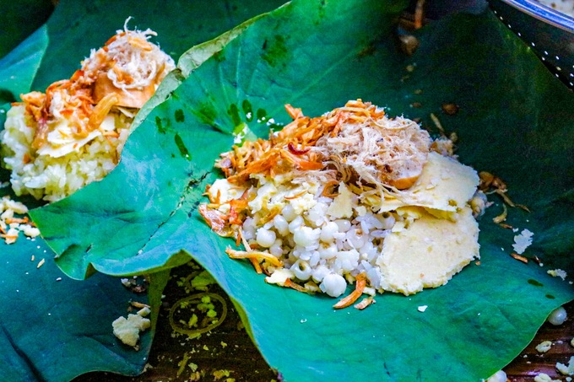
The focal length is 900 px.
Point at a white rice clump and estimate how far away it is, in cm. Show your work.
Location: (316, 232)
Endpoints: (209, 188), (378, 257)
Size in pixels = sqrt((378 - 209)^2 + (257 - 188)^2) = 183 px
Actual size: about 9.0 cm
Depth = focal length * actual size / size in pixels = 900 * 9.0 / 183 = 44.3 cm
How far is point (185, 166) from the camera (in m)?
0.486
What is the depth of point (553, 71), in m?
0.484
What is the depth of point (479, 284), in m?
0.436
